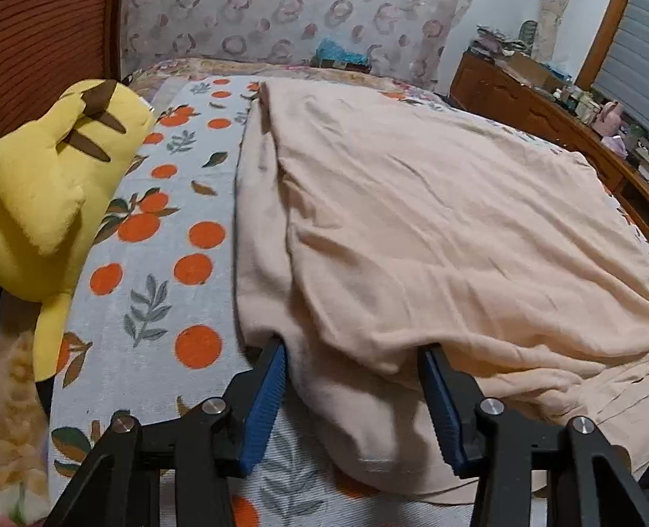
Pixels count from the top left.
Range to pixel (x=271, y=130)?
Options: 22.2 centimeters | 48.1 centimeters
22.2 centimeters
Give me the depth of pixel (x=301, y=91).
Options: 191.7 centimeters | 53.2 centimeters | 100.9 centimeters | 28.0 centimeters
28.0 centimeters
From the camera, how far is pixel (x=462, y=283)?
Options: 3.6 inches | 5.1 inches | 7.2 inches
5.1 inches
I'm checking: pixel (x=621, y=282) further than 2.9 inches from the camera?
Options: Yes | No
Yes
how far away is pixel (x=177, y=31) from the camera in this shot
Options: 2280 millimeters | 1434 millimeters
1434 millimeters
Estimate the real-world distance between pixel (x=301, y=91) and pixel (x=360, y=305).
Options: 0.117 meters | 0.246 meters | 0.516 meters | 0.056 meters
0.246 meters
